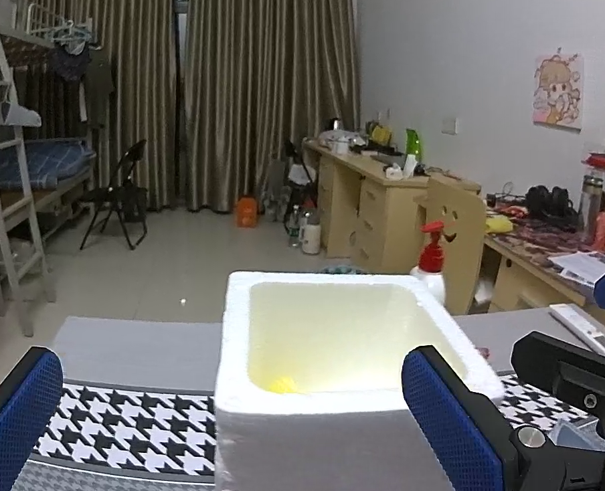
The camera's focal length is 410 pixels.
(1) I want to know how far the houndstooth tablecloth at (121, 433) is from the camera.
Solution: 0.339 m.
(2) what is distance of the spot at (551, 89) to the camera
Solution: 1.386 m.
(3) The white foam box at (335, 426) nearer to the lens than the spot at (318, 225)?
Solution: Yes.
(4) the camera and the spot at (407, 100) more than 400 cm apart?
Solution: No.
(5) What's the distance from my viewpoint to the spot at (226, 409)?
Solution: 0.191 m.
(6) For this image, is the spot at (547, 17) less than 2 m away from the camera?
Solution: Yes.
